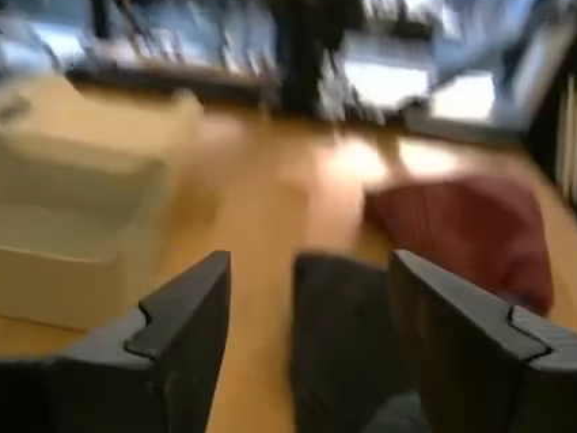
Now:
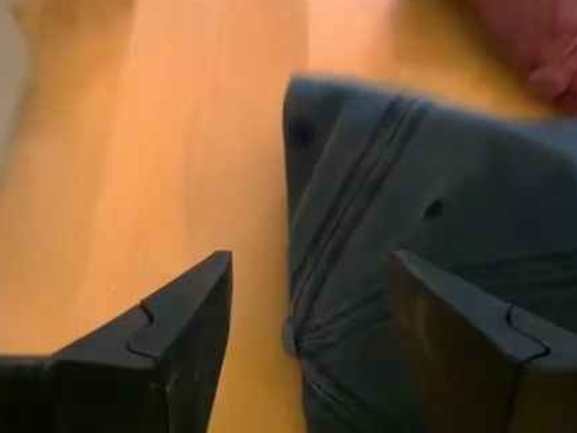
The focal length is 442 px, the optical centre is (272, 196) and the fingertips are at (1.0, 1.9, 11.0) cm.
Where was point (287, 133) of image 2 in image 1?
[294, 276]
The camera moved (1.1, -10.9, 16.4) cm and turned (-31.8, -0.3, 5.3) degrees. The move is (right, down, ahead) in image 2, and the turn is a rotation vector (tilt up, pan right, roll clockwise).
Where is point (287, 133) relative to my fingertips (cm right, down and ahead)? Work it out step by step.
Match in image 1: (294, 276)
Lens distortion: small
Without the rotation = (294, 276) rotated by (31.8, 0.3, -5.3) degrees = (293, 19)
Parallax in y = 19 - 133 = -114 px
Pixels from centre = 19 - 196 = -177 px
Depth = (focal length * move down - pixels from centre * move ahead) / parallax = (442 * (-10.9) - (-177) * 16.4) / (-114) = (-4817.8 - (-2902.8)) / (-114) = -1915 / (-114) = 16.8 cm
Right of the camera = (x - centre x) * depth / focal length = (287 - 272) * 16.8 / 442 = 0.6 cm
Down from the camera = (y - centre y) * depth / focal length = (133 - 196) * 16.8 / 442 = -2.4 cm
From the fingertips = (right, down, depth) - fingertips = (0.6, -2.4, 16.8) - (1.0, 1.9, 11.0) = (-0.4, -4.3, 5.8) cm
Would the fingertips close on that exact spot? no
